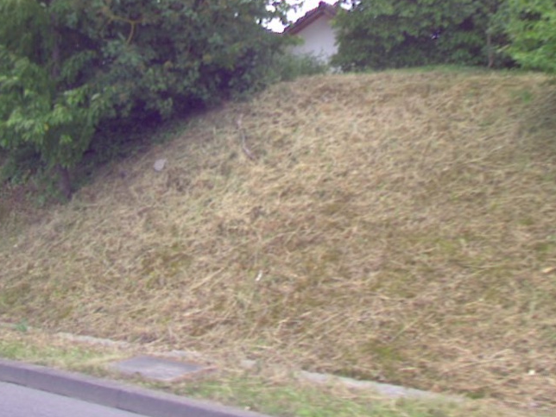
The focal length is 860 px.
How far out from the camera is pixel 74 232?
977 cm

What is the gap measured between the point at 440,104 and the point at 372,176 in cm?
134

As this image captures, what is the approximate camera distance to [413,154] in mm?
9027

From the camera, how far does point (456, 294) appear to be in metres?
6.99

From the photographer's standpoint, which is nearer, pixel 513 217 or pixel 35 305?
pixel 513 217

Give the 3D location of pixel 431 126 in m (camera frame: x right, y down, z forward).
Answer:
(1.60, -0.85, 9.41)

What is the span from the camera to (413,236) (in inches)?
310

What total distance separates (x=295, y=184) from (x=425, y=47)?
3.52 m

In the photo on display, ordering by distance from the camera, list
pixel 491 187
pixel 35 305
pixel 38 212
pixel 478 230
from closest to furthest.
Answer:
1. pixel 478 230
2. pixel 491 187
3. pixel 35 305
4. pixel 38 212

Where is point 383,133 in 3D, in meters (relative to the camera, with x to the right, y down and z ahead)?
(1.13, -0.81, 9.64)

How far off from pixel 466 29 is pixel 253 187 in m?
3.74

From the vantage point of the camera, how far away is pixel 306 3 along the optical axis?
1091cm

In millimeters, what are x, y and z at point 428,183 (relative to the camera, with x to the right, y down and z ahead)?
(1421, -243, 8546)

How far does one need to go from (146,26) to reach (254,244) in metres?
3.51

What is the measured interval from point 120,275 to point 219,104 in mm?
2983

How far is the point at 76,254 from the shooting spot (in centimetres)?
947

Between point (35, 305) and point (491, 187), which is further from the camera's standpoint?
point (35, 305)

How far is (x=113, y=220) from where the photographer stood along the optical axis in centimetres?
975

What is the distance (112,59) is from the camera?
415 inches

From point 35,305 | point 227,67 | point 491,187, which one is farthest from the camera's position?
point 227,67

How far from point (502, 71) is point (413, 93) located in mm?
1220

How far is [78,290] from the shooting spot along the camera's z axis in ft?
29.1

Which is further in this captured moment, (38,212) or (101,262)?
(38,212)
